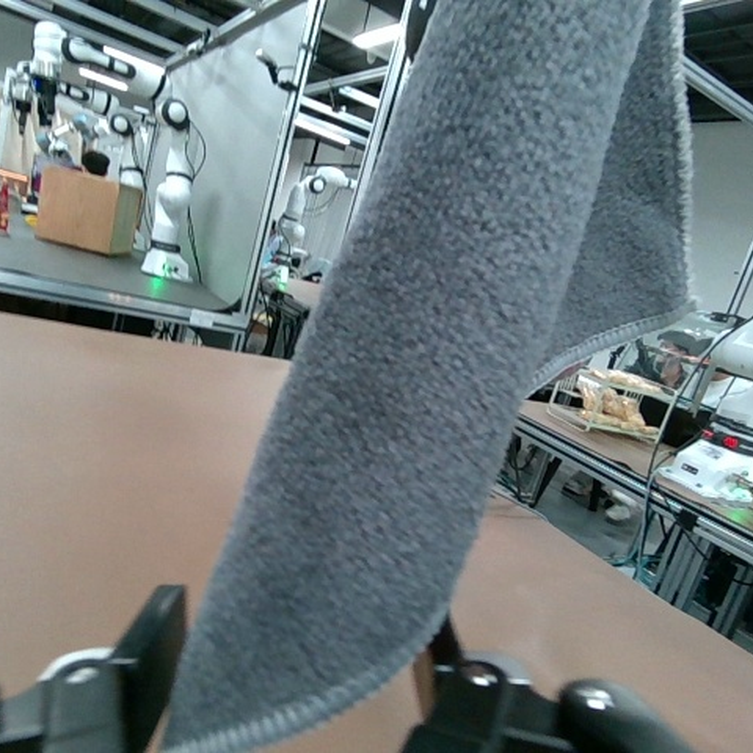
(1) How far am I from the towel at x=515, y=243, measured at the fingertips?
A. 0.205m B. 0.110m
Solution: B.
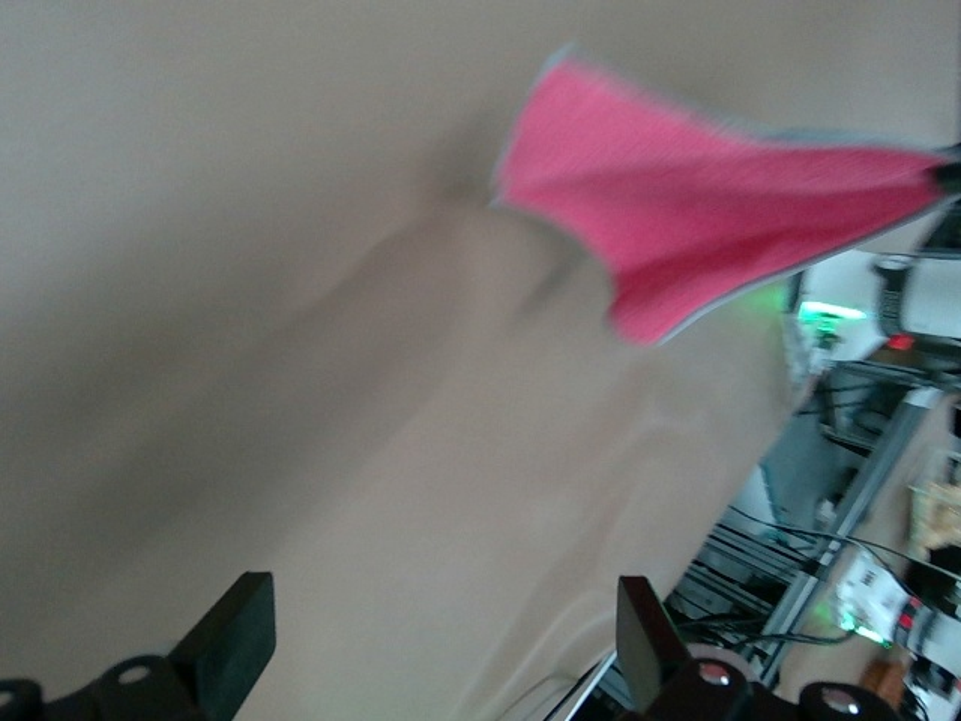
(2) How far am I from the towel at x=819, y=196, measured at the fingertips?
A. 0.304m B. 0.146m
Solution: A.
